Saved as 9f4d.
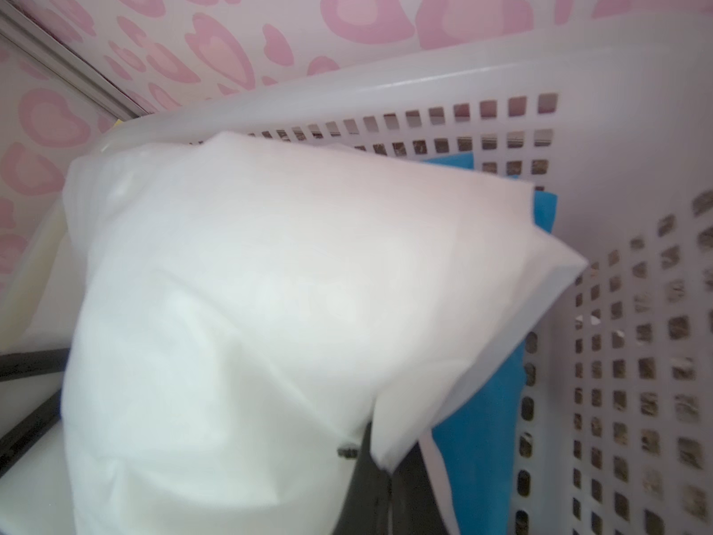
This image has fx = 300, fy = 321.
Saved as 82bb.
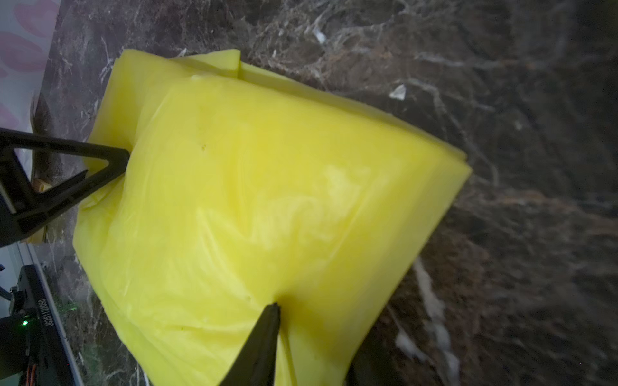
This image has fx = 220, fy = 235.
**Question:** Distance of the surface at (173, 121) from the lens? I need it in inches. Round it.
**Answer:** 5

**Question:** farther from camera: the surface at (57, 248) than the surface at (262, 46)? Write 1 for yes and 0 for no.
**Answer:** 1

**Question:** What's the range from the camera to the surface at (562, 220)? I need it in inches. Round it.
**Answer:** 3

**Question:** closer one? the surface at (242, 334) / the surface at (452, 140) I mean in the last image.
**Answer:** surface at (452, 140)

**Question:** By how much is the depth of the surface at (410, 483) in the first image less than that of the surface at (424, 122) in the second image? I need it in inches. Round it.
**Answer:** 1

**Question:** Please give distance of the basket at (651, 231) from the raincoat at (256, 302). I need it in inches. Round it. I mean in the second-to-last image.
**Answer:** 5

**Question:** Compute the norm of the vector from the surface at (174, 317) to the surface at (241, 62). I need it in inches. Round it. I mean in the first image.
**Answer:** 12

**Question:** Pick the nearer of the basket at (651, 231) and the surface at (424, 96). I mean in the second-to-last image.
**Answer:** basket at (651, 231)

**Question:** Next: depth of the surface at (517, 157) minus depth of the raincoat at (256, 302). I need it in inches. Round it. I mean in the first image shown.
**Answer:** 2

